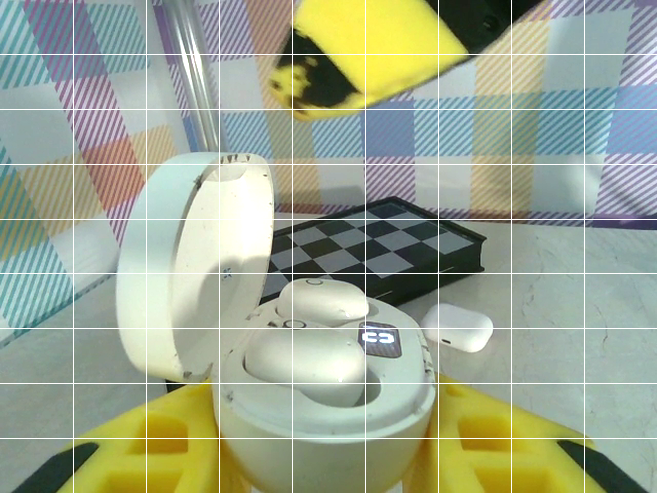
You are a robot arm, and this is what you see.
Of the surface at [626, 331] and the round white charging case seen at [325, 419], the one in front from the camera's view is the round white charging case seen at [325, 419].
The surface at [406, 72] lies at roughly 12.0 cm from the camera.
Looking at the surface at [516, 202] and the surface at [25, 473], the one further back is the surface at [516, 202].
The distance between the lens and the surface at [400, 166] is 67.2 cm.
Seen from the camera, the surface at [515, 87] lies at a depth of 55.9 cm.
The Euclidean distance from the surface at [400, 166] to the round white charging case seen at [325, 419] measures 64.9 cm.
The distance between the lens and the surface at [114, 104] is 58.9 cm.
